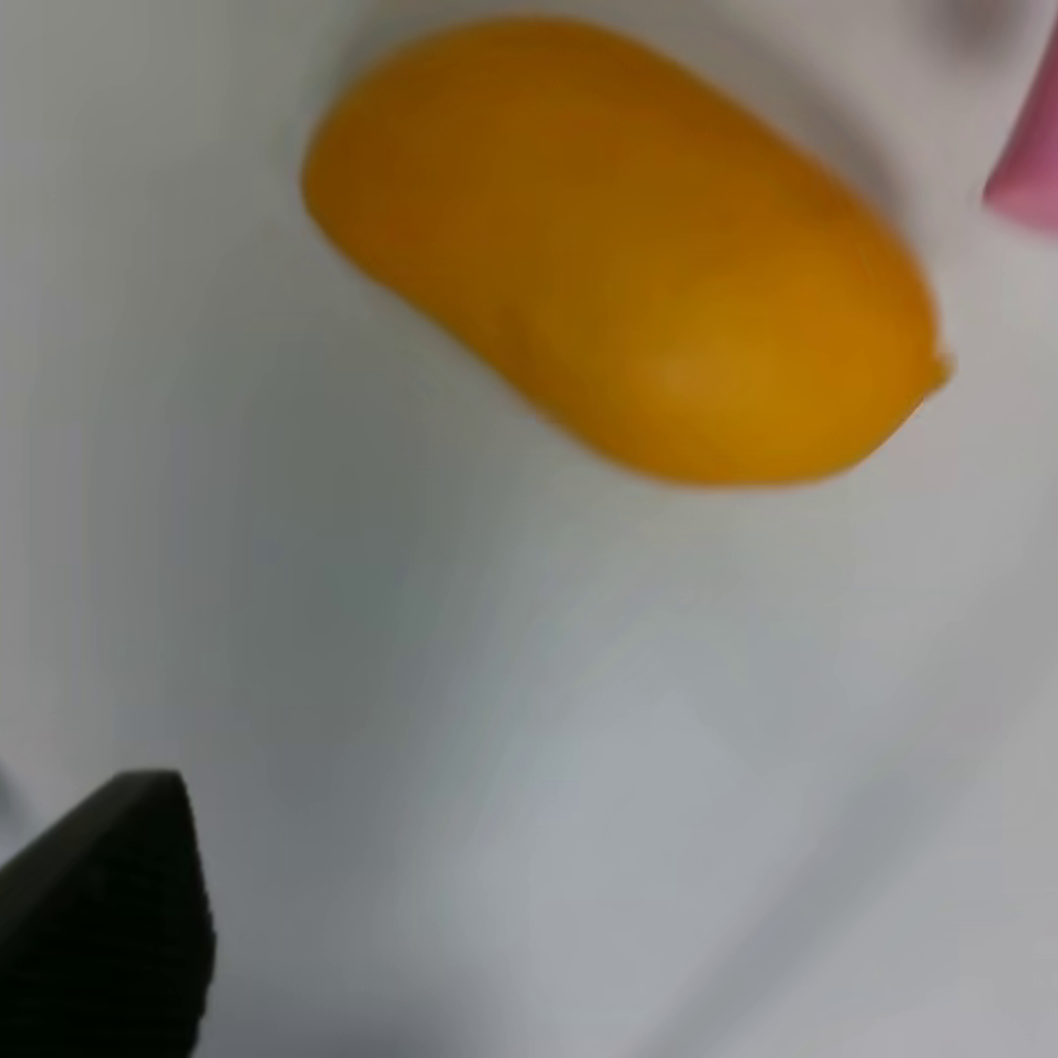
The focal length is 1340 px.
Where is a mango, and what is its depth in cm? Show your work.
Position in the image: (624, 252)
Opposite edges: (387, 57), (879, 444)
Size in the image = √((879 - 387)² + (444 - 57)²) = 626 px
Actual size ≈ 12.4 cm
Distance from the camera = focal length × actual size / size in the image = 1340 × 12.4 / 626 = 26.5 cm
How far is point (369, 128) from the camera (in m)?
0.26
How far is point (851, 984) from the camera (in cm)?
34.1
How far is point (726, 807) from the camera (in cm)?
32.7
